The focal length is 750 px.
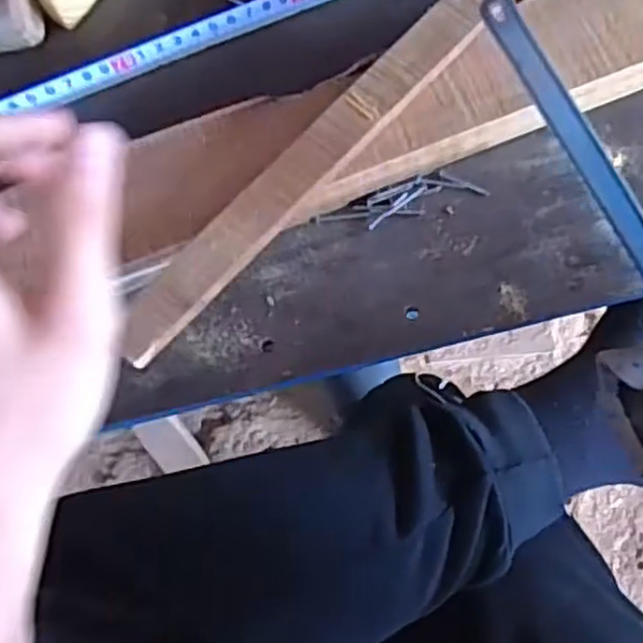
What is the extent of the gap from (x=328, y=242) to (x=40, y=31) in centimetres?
19.3

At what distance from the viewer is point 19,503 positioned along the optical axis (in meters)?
0.249

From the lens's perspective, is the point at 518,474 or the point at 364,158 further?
the point at 518,474

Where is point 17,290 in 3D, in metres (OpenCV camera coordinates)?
(-0.092, -0.009, 0.249)

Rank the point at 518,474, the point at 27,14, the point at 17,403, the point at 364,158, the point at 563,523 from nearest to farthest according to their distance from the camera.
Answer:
the point at 17,403 < the point at 364,158 < the point at 27,14 < the point at 518,474 < the point at 563,523

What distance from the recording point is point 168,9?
426mm

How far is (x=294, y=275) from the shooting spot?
14.42 inches

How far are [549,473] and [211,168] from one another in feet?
0.922

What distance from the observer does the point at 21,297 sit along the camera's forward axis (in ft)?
0.817

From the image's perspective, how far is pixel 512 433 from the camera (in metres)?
0.465

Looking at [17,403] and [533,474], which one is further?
[533,474]

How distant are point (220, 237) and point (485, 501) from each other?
22.8cm

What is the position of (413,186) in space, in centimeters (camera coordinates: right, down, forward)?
(4.7, -6.7, 36.9)

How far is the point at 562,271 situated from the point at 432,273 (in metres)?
0.063

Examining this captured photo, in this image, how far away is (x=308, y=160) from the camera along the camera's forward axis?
1.126 feet

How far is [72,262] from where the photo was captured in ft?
0.827

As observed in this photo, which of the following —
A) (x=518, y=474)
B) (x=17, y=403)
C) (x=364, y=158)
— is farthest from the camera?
(x=518, y=474)

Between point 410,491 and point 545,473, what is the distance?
0.096m

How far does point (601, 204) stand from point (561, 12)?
0.115 meters

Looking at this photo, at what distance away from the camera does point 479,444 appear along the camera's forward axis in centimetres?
45.7

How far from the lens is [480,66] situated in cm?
35.8

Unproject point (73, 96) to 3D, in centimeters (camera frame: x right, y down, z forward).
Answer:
(-12.4, -11.5, 41.1)
